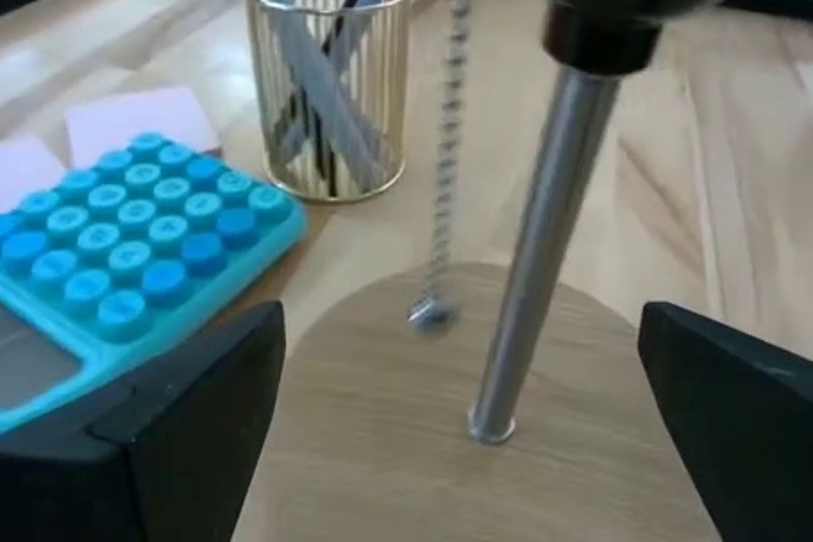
<question>Would the post located at (551, 237) mostly fit inside a crop of the image's right half?</question>
<answer>yes</answer>
<question>After turning the image 90 degrees clockwise, is the blue calculator located at (50, 274) above or below the post located at (551, 237)?</question>
<answer>above</answer>
